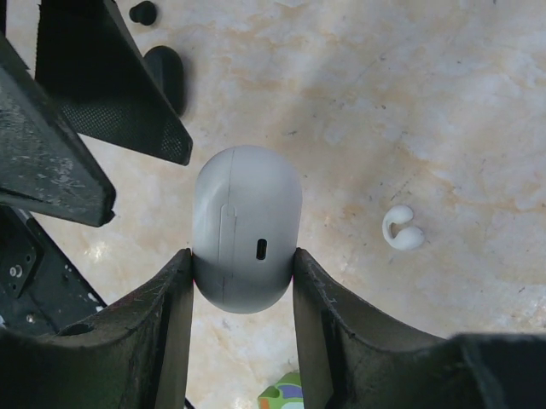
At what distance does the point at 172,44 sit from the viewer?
0.321m

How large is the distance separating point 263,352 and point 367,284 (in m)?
0.096

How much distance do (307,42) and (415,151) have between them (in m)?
0.111

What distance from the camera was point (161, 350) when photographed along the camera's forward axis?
8.7 cm

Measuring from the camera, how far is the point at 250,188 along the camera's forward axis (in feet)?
0.407

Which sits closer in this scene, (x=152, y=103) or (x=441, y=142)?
(x=152, y=103)

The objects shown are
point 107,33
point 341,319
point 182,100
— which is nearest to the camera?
point 341,319

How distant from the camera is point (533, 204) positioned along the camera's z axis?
0.695 ft

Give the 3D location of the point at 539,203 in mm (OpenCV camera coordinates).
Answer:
(148, -1, 211)

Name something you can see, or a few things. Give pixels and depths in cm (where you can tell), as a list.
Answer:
- black earbud (142,13)
- closed white pebble-shaped charging case (246,214): 12.5 cm

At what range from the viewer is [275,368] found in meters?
0.272

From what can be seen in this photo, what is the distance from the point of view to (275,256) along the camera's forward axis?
0.432 feet

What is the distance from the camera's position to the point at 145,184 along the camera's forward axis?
329 millimetres

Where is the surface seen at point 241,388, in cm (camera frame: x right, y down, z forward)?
(-2.5, 14.3, 28.4)

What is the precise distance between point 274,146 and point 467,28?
5.62 inches

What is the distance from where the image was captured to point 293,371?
10.51 inches

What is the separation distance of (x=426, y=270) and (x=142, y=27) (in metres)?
0.315

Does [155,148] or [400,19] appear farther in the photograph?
[400,19]
